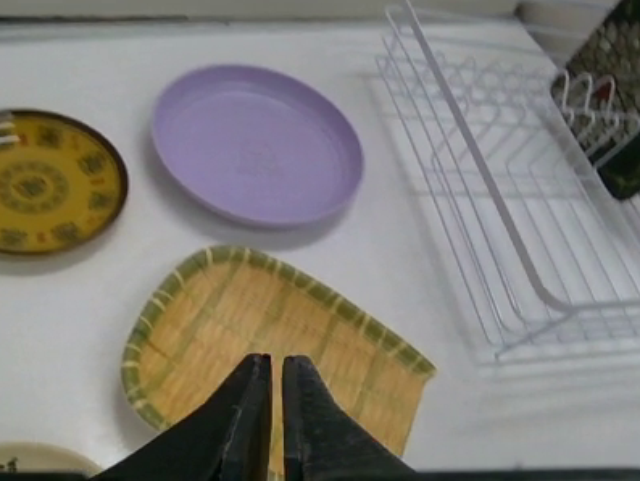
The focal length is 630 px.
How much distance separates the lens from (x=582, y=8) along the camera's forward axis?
901mm

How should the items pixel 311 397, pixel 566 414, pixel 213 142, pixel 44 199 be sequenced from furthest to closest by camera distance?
pixel 213 142 → pixel 566 414 → pixel 44 199 → pixel 311 397

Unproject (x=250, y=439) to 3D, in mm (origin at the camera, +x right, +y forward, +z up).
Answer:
(-12, 104, -34)

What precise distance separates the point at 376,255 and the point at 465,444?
18.0 centimetres

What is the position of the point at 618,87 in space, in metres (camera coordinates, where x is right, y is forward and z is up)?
(0.321, 0.702, 0.163)

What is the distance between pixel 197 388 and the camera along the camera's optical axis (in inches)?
16.88

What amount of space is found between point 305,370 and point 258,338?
1.139ft

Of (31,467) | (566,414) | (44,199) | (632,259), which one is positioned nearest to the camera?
(31,467)

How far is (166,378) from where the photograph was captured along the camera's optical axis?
41.9cm

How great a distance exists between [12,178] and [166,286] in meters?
0.16

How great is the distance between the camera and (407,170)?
0.66 meters

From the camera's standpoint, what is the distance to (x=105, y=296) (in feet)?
1.51

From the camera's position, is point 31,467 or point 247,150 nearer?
point 31,467

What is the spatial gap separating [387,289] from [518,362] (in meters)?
0.13

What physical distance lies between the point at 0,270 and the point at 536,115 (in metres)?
0.63

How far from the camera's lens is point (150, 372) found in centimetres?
41.2

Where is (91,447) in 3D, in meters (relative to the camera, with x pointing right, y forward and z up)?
(-0.147, 0.390, -0.133)

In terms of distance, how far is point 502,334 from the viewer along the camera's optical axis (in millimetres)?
560

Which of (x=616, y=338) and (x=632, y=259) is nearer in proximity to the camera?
(x=616, y=338)

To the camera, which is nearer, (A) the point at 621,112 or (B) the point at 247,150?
(B) the point at 247,150

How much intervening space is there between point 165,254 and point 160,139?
0.11 meters

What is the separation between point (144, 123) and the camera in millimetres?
580

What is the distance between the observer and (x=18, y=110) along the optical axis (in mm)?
522
